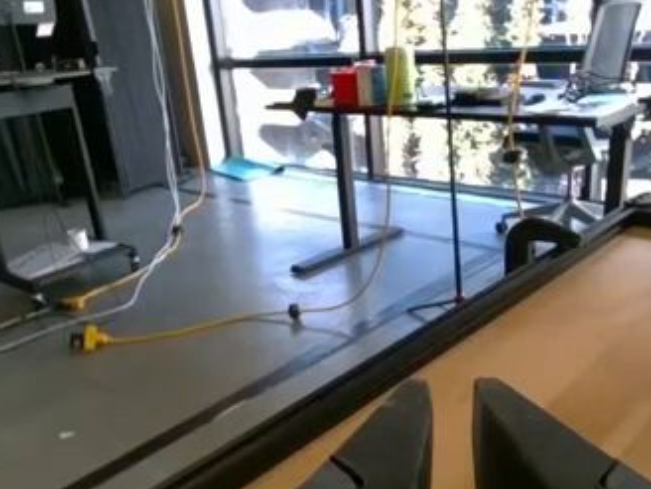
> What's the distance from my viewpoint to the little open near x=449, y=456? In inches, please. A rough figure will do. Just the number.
15
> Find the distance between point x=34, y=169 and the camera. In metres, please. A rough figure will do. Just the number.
3.90
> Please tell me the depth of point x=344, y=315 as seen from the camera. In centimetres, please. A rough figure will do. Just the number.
253
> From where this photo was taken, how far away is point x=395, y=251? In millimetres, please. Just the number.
3167
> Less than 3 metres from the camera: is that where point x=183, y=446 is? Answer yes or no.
Yes
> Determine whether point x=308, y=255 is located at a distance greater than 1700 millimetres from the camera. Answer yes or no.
Yes
